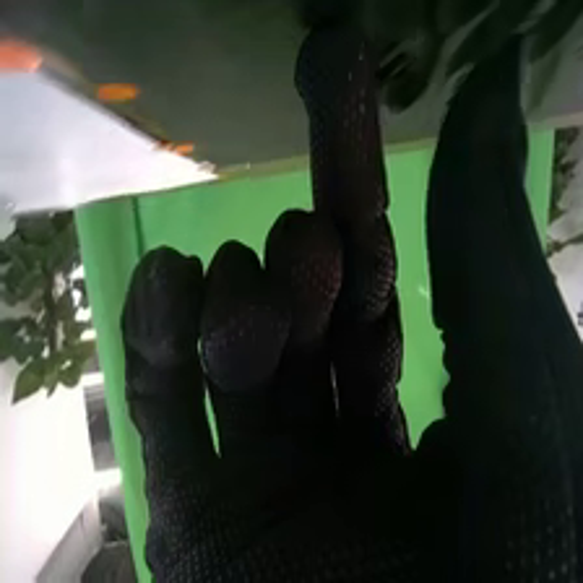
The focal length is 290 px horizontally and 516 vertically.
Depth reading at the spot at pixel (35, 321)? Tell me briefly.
Maybe 248 cm.

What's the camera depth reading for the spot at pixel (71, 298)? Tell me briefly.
Close to 266 cm.

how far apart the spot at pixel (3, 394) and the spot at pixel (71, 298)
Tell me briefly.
My estimate is 64 cm.

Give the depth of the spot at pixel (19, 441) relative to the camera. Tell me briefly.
Around 259 cm.

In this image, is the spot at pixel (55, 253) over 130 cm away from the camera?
Yes.

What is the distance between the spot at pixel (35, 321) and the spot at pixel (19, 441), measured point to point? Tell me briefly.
They're about 66 cm apart.

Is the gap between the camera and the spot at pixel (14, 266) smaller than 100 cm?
No.

